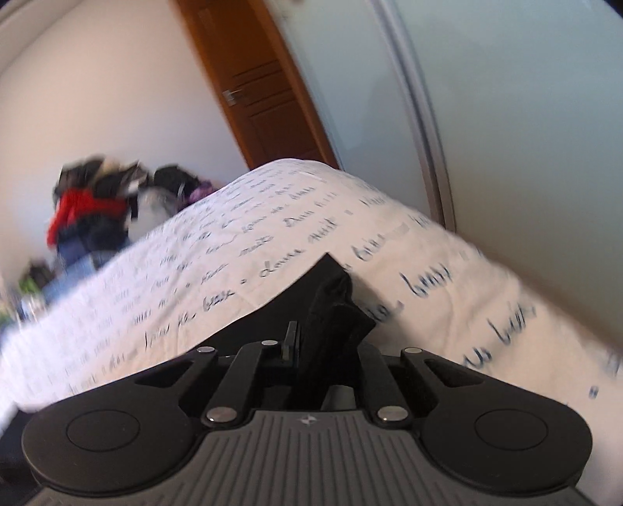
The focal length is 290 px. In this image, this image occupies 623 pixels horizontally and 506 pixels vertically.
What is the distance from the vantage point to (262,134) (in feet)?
7.454

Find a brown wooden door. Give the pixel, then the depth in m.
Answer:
(269,90), 2.136 m

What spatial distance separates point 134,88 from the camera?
5.824 ft

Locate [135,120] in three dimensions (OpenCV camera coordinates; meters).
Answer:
(-1.456, -1.191, 1.895)

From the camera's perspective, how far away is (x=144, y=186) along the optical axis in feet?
6.283

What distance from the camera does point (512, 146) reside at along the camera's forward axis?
434 millimetres

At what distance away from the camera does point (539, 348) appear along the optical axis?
10.0 cm

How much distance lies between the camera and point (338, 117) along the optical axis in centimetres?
114.2

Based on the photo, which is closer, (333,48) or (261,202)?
(261,202)

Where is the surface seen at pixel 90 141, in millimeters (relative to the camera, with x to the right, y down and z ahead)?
(-1877, -1040, 1805)

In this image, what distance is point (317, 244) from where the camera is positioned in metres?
0.262

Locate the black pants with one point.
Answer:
[331, 308]

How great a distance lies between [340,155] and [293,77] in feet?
1.514

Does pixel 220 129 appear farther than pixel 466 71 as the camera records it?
Yes

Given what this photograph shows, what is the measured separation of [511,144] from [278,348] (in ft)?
1.918

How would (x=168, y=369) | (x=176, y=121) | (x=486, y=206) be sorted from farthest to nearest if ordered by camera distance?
(x=176, y=121) → (x=486, y=206) → (x=168, y=369)

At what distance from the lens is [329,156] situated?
140.7cm

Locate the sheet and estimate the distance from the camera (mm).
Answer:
[234,249], 339 mm

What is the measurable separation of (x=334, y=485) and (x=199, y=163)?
2.550 m

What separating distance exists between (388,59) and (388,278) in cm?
70.8
